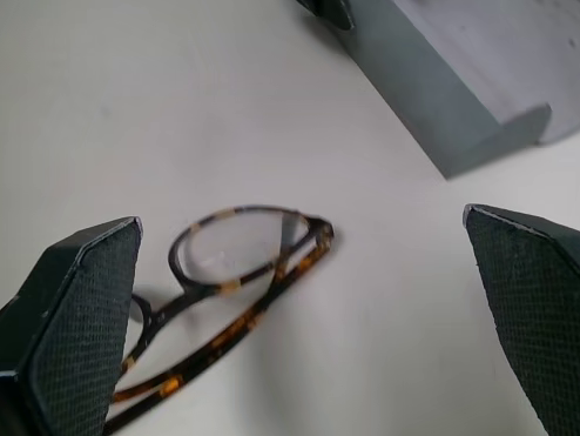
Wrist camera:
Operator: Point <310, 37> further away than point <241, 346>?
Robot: yep
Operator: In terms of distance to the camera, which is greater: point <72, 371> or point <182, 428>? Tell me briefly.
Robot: Looks like point <182, 428>.
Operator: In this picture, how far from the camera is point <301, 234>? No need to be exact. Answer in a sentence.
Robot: The camera is 18 cm from point <301, 234>.
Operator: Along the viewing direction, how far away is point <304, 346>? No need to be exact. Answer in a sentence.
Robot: I'd estimate 16 cm.
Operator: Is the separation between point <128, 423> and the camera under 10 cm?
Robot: nope
